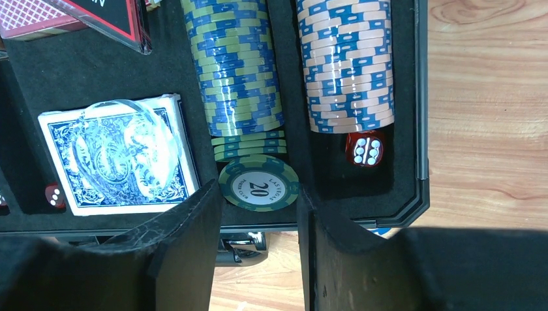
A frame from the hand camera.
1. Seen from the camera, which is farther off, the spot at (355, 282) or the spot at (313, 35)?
The spot at (313, 35)
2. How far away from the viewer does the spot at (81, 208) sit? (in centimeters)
Roughly 17.4 centimeters
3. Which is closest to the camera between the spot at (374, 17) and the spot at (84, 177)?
The spot at (374, 17)
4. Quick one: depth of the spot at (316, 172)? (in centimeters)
Roughly 14.9 centimeters
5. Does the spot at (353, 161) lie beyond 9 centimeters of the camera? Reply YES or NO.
YES
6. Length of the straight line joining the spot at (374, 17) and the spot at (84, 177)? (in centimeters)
Roughly 17.5 centimeters
